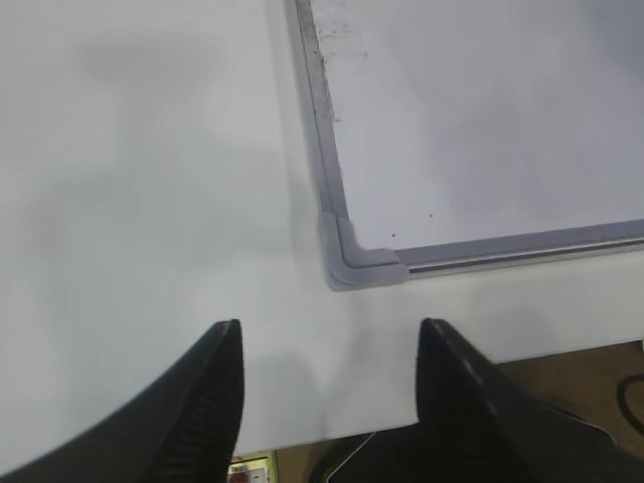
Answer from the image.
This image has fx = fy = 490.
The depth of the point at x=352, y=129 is 0.325 m.
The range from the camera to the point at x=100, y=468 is 0.063 m.
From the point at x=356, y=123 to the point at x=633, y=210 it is 0.184 m.
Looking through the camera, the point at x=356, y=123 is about 0.326 m away.
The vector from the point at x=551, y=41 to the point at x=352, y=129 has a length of 0.163 m.
